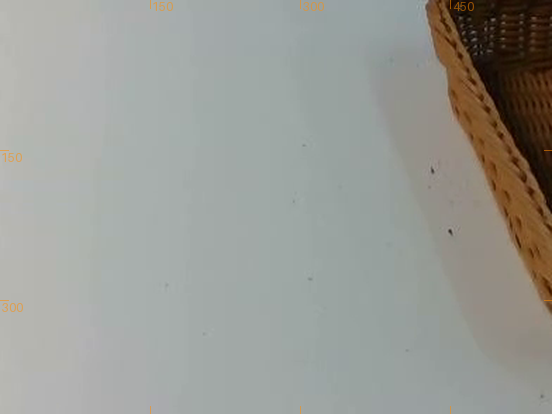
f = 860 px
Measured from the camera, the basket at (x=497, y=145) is 20 inches away.
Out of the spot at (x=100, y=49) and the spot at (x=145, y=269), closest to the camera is the spot at (x=145, y=269).
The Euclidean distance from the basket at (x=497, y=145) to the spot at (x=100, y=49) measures 12 inches.
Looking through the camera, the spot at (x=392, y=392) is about 18 inches away.
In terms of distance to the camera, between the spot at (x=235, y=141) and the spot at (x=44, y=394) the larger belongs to the spot at (x=235, y=141).
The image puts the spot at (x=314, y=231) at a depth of 21 inches.
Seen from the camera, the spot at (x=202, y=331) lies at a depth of 19 inches.
